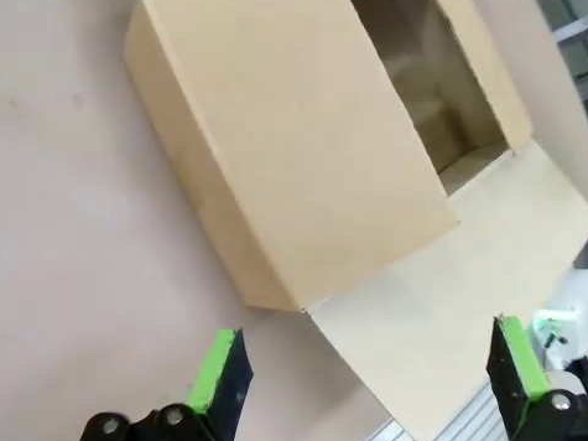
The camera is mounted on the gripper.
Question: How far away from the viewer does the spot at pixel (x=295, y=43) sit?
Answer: 27.3 cm

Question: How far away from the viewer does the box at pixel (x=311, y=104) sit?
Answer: 27.8 cm

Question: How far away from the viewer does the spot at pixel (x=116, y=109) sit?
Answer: 35.9 cm

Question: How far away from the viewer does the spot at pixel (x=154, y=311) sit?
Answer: 35.3 cm

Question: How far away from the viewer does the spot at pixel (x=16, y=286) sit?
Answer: 30.5 cm

